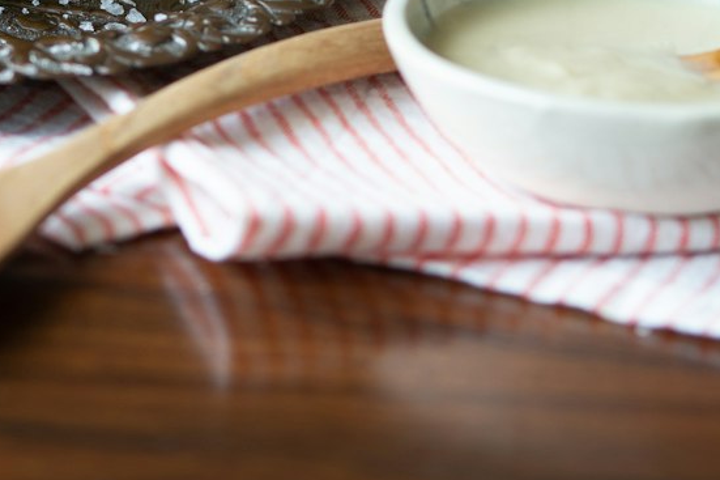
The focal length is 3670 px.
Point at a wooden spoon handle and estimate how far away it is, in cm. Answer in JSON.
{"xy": [201, 103], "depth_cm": 52.0}
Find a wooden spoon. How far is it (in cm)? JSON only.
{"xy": [34, 186], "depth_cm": 49.9}
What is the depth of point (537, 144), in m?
0.499
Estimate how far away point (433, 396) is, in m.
0.477
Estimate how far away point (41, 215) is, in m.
0.496
